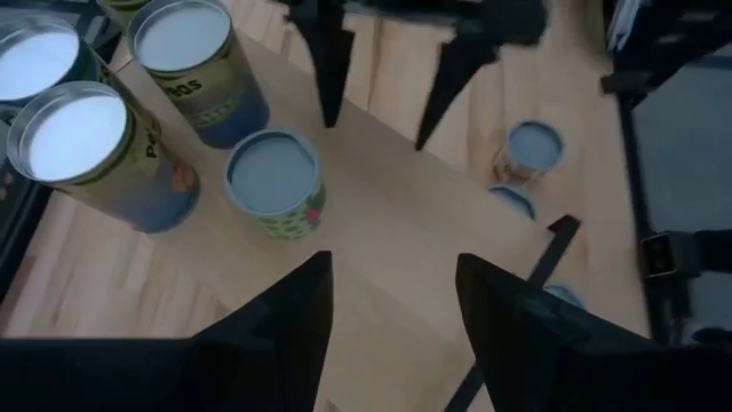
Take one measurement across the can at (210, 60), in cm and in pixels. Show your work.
Real size ≈ 6.0 cm
Endpoints: (168, 95), (237, 39)
Size in the image = √((237 - 168)² + (95 - 39)²) = 89 px
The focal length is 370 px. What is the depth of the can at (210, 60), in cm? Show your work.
Depth = focal length × real size / size in the image = 370 × 6.0 / 89 = 24.9 cm
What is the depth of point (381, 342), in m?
0.26
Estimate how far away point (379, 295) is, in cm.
27.2
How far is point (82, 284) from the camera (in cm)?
42.4
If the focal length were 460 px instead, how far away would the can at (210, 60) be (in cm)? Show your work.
Depth = focal length × real size / size in the image = 460 × 6.0 / 89 = 31.0 cm
